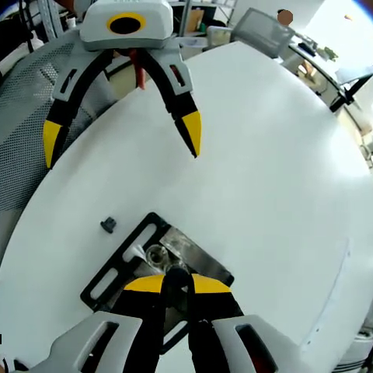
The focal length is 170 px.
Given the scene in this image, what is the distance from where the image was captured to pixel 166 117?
0.242 metres

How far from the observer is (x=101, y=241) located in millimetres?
175

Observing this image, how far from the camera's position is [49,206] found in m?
0.172

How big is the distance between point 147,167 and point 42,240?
0.610ft

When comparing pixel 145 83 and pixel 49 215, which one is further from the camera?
pixel 145 83

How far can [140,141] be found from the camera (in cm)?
22.2

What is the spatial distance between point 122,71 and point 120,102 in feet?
4.674

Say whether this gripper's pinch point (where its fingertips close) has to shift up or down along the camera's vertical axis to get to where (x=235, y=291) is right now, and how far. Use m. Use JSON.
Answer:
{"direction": "down", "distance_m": 0.070}

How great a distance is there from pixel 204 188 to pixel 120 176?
113 millimetres

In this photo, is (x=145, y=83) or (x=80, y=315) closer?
(x=80, y=315)

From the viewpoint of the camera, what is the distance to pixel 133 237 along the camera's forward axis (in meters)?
0.181

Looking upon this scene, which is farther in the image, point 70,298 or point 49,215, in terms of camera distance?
point 49,215

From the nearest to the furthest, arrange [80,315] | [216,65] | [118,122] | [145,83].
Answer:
[80,315] < [118,122] < [145,83] < [216,65]

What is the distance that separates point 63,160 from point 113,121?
0.099 m

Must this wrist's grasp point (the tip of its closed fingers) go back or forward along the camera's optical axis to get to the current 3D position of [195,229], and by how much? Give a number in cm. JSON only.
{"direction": "forward", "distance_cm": 7.9}

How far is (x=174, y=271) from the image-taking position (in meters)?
0.119

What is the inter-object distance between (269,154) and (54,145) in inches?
11.98

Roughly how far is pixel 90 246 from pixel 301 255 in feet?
1.066

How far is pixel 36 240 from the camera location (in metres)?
0.153

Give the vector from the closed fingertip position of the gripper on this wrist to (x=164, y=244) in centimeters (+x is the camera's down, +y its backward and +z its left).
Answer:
(-1.6, -2.5, 1.4)

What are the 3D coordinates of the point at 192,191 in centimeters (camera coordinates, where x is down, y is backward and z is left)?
(0.7, -21.4, -0.9)

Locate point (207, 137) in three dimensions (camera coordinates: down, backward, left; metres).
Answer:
(-0.075, -0.244, -0.033)

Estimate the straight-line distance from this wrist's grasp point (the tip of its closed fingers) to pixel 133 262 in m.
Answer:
0.079

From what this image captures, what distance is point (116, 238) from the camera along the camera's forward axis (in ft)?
0.588

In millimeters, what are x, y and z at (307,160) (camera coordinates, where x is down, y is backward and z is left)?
(-59, -279, -257)

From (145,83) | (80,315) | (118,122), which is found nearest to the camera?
(80,315)

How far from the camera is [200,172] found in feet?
0.732
